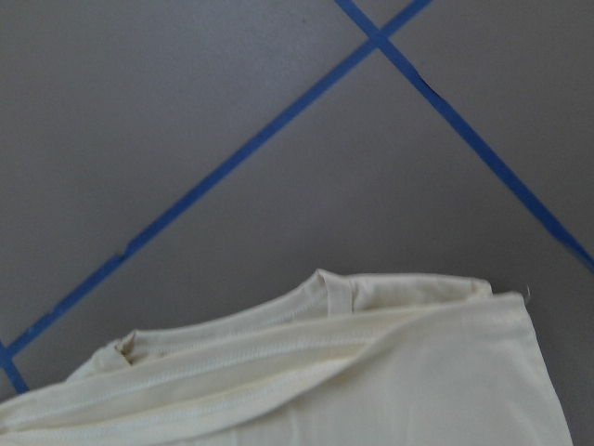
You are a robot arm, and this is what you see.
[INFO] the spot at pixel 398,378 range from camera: 30 cm
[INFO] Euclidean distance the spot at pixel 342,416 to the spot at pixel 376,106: 23 cm
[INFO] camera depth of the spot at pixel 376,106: 33 cm
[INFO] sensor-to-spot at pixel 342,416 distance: 30 cm
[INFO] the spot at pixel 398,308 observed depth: 30 cm
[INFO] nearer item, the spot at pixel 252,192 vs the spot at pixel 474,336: the spot at pixel 474,336
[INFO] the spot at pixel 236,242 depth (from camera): 33 cm
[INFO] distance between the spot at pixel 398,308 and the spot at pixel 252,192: 14 cm
